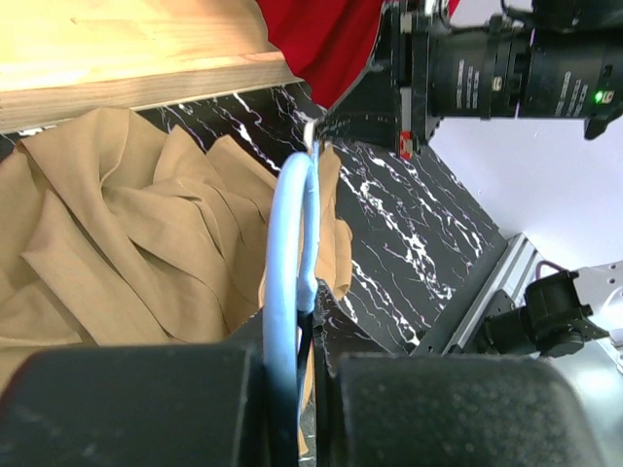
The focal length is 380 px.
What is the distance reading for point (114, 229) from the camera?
31.5 centimetres

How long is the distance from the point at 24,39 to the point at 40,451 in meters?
0.519

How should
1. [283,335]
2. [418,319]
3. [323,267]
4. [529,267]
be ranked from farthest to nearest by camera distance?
[529,267]
[418,319]
[323,267]
[283,335]

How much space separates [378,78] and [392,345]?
0.233m

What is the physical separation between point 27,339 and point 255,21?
0.587 metres

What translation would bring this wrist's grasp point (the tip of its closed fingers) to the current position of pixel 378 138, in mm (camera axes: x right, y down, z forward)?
(53, -96, 148)

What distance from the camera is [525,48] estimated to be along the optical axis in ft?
0.729

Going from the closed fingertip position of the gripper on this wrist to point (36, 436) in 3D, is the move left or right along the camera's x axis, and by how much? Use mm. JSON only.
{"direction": "left", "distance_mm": 20}

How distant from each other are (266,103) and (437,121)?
1.139 feet

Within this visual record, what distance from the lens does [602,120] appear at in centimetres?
23.0

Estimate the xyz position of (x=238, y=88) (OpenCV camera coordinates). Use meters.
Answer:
(-0.105, -0.211, 0.536)

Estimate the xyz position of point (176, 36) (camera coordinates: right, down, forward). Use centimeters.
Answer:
(-19.0, -27.9, 52.3)

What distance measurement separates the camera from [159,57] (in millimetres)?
486

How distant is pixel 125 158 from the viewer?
380 millimetres

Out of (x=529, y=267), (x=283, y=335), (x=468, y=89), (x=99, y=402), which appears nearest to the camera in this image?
(x=99, y=402)

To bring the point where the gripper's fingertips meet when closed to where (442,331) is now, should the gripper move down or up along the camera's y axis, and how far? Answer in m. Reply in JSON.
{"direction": "down", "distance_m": 0.110}

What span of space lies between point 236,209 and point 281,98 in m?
0.278

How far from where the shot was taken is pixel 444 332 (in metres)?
0.518

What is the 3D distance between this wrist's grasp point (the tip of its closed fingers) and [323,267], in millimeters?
243

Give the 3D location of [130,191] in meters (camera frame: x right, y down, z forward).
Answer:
(-0.169, -0.043, 0.349)

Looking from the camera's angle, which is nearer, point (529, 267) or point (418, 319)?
point (418, 319)

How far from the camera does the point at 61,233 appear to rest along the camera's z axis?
0.306 m

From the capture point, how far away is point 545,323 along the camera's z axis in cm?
45.0

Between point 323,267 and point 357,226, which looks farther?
point 357,226

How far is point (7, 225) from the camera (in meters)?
0.305

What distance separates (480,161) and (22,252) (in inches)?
29.42
